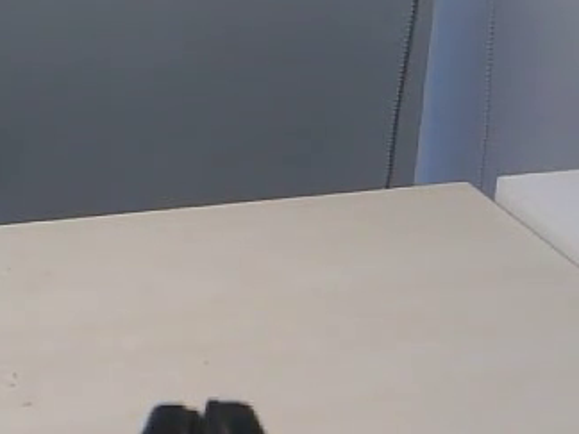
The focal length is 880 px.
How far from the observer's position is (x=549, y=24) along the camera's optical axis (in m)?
0.991

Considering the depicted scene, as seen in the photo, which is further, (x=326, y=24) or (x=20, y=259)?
(x=326, y=24)

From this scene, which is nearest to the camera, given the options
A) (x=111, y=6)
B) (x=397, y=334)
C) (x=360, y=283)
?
(x=397, y=334)

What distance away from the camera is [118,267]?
1.995ft

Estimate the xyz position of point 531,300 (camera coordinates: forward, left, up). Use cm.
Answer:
(57.6, -15.2, -5.3)

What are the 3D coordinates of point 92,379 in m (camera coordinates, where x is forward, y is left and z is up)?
(0.483, 0.110, -0.091)

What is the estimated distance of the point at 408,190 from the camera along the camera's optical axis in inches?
29.22

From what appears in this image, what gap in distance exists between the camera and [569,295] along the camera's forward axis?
0.585 meters

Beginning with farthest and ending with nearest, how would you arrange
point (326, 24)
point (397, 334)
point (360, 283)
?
point (326, 24), point (360, 283), point (397, 334)

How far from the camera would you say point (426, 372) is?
1.641ft

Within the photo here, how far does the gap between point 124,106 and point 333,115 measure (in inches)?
9.64

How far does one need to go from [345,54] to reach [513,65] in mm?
192

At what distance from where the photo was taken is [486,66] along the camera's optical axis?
105.1 centimetres

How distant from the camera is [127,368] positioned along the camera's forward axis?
1.623 feet

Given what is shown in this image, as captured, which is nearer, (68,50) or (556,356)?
(556,356)

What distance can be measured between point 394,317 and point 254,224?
0.536 feet

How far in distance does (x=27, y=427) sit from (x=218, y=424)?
14.52 inches

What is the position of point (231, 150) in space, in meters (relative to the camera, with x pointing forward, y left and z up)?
(1.004, 0.066, 0.076)

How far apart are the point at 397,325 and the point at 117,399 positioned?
0.586 feet

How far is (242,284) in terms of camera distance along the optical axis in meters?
0.587

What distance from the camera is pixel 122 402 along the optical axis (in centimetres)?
46.5

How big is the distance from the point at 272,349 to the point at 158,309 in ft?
0.282
